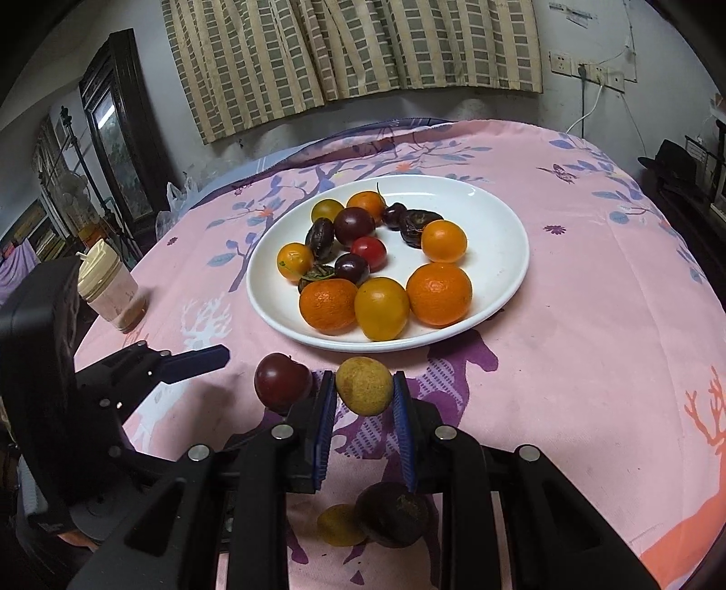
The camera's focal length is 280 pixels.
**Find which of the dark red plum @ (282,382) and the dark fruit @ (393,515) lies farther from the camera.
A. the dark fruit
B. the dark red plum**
B

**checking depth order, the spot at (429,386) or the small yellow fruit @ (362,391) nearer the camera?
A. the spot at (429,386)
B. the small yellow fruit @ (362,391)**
B

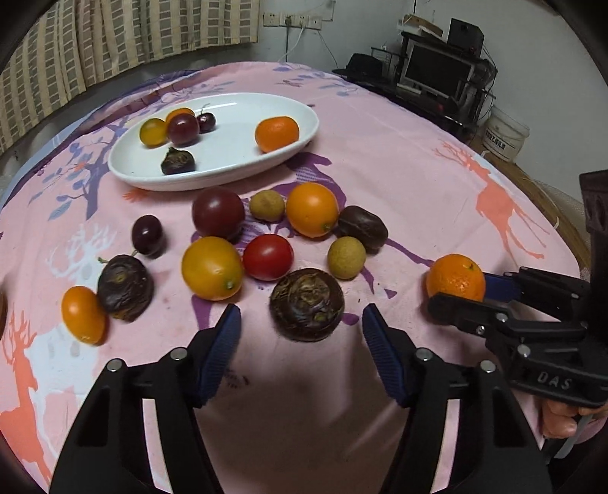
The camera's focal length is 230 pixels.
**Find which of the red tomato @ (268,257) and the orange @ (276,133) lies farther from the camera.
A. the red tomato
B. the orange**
B

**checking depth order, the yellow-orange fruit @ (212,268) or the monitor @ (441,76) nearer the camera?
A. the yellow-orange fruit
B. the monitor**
A

